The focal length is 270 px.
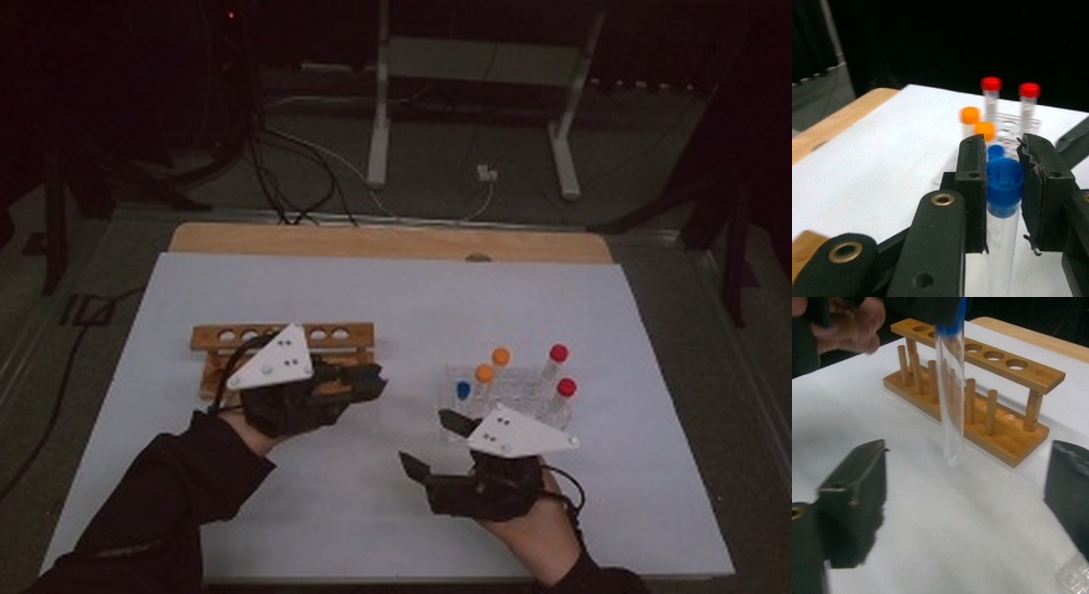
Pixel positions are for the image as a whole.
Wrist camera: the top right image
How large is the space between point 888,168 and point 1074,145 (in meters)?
0.293

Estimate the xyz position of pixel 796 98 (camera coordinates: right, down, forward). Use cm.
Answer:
(-104.8, -36.9, 213.6)

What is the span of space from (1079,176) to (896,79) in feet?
4.289

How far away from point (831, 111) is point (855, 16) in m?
0.777

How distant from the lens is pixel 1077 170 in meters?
0.363

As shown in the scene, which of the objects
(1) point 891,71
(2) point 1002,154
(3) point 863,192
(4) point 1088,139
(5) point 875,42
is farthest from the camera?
(1) point 891,71

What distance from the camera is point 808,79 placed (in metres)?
2.364

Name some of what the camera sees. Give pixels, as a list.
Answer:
- blue cap (1004, 186)

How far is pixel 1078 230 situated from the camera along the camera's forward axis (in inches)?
2.41

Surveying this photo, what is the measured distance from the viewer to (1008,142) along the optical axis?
319 millimetres

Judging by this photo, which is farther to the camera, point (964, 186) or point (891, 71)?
point (891, 71)

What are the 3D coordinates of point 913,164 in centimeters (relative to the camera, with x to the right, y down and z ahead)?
(-3.8, 2.3, 41.2)

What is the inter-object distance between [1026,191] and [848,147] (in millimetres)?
414

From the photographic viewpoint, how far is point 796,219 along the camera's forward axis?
1.135 ft

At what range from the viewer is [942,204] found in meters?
0.068

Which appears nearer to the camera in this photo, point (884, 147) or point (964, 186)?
point (964, 186)

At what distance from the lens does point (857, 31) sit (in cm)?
136.0

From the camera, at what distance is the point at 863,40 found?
1389 millimetres
